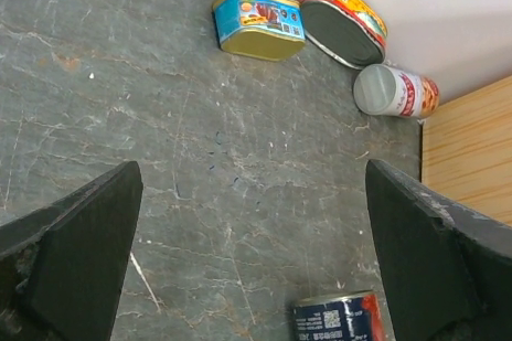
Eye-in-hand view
(1) How much do the fingers need to go left or right to get in line with the labelled can at (341, 337)? No need to be exact. Tell me briefly.
Solution: Just about 68 mm right.
(2) Are my fingertips within 690 mm of the rectangular tin at (259, 24)?
Solution: Yes
(3) How far forward until the jaws are level with the white-lidded can at (387, 91)? No need to be exact. Answer in a sentence.
Solution: I'd say 291 mm.
(4) Should the jaws be shifted right to match up with the white-lidded can at (387, 91)?
Solution: Yes
(5) Could you estimate how far the labelled can at (341, 337) is from the camera? No need to be exact. Tell me briefly.
Solution: Close to 339 mm.
